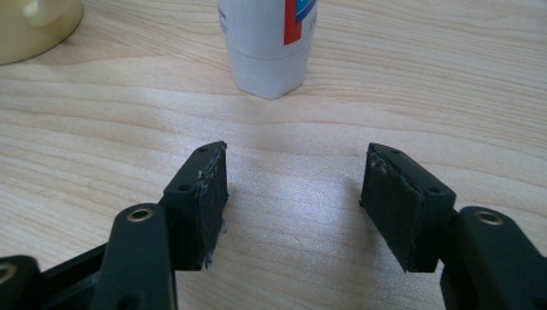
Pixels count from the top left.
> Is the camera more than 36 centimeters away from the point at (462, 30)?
No
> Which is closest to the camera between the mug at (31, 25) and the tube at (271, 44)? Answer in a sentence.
The tube is closer.
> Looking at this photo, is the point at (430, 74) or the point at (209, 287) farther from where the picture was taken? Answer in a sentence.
The point at (430, 74) is the more distant one.
